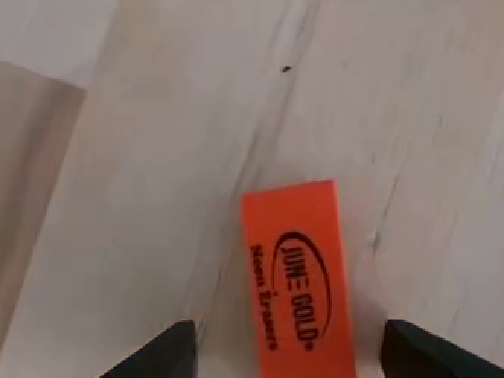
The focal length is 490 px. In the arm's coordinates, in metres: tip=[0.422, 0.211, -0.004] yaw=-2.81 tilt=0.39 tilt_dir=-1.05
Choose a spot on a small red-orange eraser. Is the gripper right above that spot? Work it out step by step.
Small red-orange eraser: at (296, 310)
Spot straight below the gripper: (298, 338)
Gap right in the picture ≈ -0.001 m
Gap up in the picture ≈ 0.008 m
Picture right, in the arm's axes = (cos(yaw), sin(yaw)) = (cos(-2.81), sin(-2.81)) = (-0.946, -0.326)
Picture up, in the arm's axes = (-sin(yaw), cos(yaw)) = (0.326, -0.946)
Move = gap right × picture right + gap up × picture up = -0.001 × (-0.946, -0.326) + 0.008 × (0.326, -0.946) = (0.004, -0.007) m
Target = tip + move = (0.422, 0.211) + (0.004, -0.007) = (0.426, 0.204) m
Distance to move = √(0.004² + (-0.007)²) = 0.008 m
Lined up (within 0.02 m)? 0.008 < 0.02, so yes
